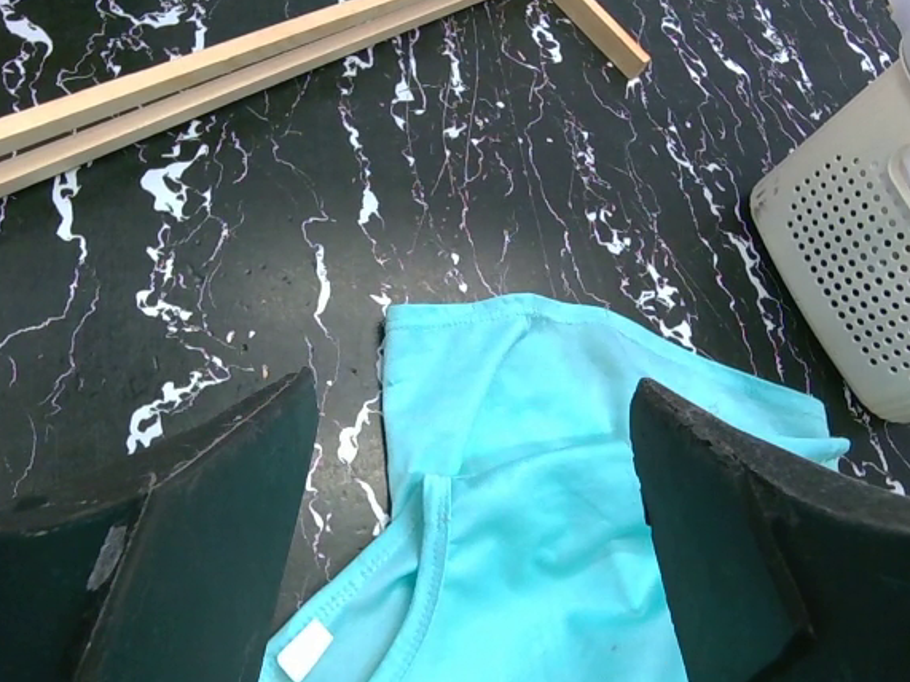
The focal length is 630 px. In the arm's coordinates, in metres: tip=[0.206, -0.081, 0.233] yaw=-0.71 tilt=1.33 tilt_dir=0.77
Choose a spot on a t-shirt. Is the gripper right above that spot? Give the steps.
T-shirt: at (509, 574)
Spot straight below the gripper: (333, 509)
Offset right in the image ≈ 0.092 m
Offset up in the image ≈ -0.032 m
Image right, in the arm's axes = (cos(yaw), sin(yaw)) = (cos(-0.71), sin(-0.71)) = (0.758, -0.652)
Image up, in the arm's axes = (-sin(yaw), cos(yaw)) = (0.652, 0.758)
Move = offset right · image right + offset up · image up = 0.092 · (0.758, -0.652) + (-0.032) · (0.652, 0.758) = (0.049, -0.084) m
New position = tip + move = (0.206, -0.081) + (0.049, -0.084) = (0.255, -0.165) m
Distance to move = √(0.049² + (-0.084)²) = 0.097 m
Lined up (within 0.02 m)? 0.097 ≥ 0.02, so no
